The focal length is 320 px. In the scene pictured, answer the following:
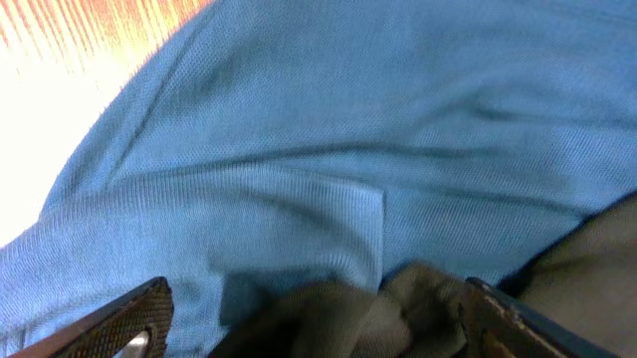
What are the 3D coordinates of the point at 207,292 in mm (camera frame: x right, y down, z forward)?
(-45, 45, 129)

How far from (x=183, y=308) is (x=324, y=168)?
80mm

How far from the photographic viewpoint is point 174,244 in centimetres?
12.5

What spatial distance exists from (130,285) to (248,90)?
8.8 centimetres

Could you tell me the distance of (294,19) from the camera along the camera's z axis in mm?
130

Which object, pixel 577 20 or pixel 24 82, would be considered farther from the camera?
pixel 577 20

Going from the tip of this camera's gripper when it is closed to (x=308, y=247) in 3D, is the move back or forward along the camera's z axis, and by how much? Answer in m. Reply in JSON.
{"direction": "forward", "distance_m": 0.037}

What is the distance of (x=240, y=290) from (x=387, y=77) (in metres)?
0.109

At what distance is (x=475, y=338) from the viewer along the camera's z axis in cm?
8.7

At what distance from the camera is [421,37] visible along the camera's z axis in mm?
140

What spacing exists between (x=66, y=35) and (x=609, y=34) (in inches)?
9.19

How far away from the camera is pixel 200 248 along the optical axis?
0.415ft

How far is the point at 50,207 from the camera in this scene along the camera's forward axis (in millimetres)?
121

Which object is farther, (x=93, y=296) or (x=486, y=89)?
(x=486, y=89)

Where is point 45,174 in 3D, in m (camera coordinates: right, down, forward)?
(-0.106, -0.002, 0.123)

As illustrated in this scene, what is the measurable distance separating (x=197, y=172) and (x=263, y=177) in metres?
0.026

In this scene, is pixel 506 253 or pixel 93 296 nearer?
pixel 93 296

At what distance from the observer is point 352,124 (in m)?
0.135

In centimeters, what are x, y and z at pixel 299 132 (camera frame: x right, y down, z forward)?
(-0.8, -2.0, 13.4)

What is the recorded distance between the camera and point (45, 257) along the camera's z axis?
0.117 meters

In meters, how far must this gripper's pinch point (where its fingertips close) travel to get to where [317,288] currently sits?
0.037

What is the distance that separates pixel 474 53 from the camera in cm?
14.1

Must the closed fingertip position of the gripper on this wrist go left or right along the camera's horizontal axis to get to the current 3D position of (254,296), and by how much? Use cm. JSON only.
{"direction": "left", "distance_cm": 2.6}

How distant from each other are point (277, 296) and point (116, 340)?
2.72 inches

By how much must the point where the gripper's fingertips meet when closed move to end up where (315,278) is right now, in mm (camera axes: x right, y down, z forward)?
(-1, 7, 37)
